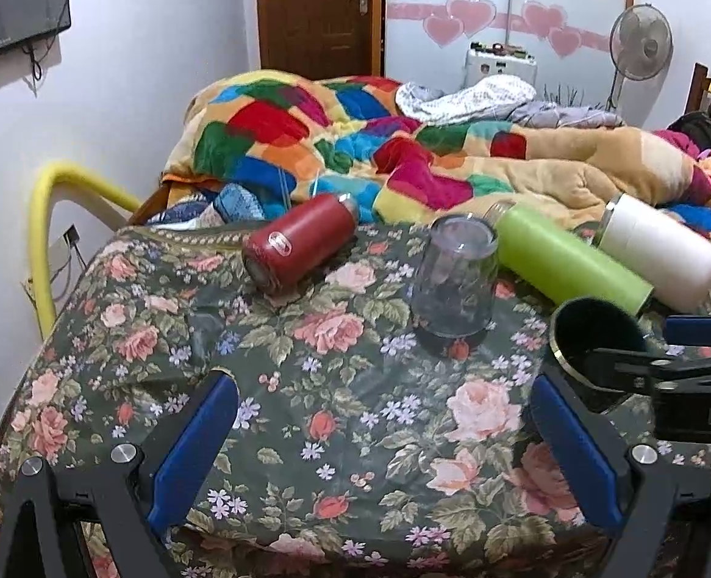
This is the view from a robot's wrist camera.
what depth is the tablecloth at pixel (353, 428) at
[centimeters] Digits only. 25.8
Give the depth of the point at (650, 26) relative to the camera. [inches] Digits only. 40.0
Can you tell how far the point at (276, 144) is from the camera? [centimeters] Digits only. 68.4
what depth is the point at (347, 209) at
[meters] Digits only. 0.373
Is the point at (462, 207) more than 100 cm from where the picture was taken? no
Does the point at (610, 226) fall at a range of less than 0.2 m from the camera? no
